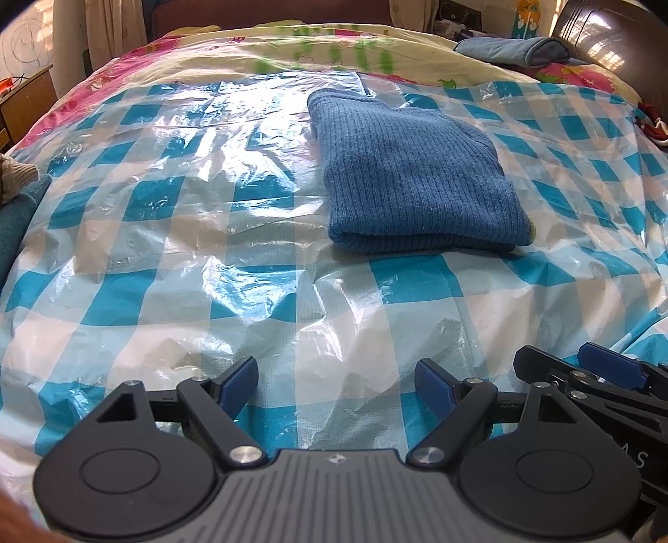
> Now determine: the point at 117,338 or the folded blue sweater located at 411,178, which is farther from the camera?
the folded blue sweater located at 411,178
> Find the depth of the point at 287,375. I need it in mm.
163 mm
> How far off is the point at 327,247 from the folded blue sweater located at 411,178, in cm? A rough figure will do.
9 cm
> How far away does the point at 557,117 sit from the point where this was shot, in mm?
424 mm
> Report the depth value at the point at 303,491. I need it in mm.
50 mm
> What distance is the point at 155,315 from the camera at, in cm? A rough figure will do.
18 cm
